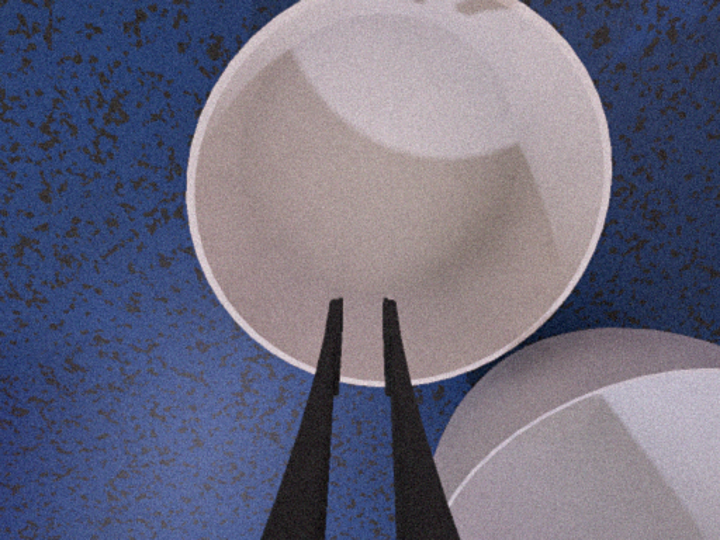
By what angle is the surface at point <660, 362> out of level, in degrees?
86°

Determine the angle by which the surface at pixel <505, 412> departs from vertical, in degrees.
6°

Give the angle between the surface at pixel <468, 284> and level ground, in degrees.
84°

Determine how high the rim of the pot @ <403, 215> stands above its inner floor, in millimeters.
58 mm

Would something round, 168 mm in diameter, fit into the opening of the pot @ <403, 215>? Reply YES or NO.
NO

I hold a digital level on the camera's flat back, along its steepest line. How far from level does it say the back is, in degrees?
25°

